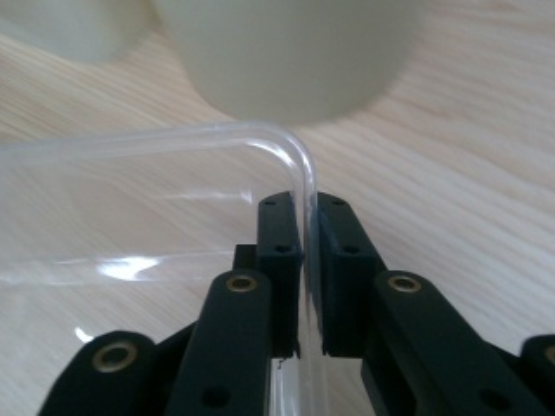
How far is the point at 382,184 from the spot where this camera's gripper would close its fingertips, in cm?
7.8

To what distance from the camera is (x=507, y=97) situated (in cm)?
19.3

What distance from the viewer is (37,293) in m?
0.164

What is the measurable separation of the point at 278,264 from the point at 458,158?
13.6cm

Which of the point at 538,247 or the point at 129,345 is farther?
the point at 538,247

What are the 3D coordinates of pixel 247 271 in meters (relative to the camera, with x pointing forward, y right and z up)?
(0.076, -0.006, -0.013)

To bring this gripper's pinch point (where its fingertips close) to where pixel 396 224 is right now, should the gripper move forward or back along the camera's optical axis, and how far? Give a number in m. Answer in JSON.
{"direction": "forward", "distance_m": 0.053}

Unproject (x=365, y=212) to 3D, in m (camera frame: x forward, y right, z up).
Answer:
(0.169, 0.039, -0.002)

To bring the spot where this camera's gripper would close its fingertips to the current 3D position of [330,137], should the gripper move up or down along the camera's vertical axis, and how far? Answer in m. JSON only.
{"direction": "up", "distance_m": 0.041}

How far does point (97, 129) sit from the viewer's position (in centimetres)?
20.3

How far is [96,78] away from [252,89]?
0.111 m

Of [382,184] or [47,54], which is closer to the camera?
[382,184]

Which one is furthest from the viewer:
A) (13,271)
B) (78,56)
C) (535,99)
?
(78,56)

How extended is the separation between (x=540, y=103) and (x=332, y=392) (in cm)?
17.1

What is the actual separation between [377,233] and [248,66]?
91 mm

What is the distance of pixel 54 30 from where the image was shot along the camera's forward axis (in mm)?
212

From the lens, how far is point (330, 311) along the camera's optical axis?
80 millimetres

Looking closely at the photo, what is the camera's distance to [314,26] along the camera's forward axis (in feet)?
0.462

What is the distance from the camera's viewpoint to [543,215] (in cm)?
16.3

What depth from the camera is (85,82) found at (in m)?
0.222

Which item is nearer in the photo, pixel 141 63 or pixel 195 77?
pixel 195 77

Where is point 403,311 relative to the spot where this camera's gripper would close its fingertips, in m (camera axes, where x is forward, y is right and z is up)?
(-0.047, 0.017, -0.011)

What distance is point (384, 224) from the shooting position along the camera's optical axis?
16.6cm

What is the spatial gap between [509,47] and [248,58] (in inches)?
5.90

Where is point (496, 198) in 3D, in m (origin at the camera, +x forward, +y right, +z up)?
(0.168, 0.096, 0.004)

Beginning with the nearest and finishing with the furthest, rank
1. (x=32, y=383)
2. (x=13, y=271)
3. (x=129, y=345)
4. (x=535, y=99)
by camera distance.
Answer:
1. (x=129, y=345)
2. (x=32, y=383)
3. (x=13, y=271)
4. (x=535, y=99)
